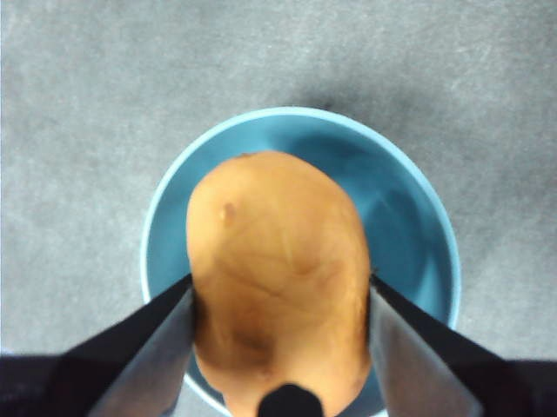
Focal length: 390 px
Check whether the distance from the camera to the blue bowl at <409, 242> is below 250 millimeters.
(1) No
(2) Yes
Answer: 2
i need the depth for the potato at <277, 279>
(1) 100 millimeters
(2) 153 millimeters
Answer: 1
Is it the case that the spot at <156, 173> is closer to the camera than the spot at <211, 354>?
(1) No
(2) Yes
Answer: 1
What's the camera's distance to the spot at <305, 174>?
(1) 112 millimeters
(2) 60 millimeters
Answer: 1
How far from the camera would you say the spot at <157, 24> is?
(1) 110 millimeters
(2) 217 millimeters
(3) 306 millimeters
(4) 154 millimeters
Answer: 2
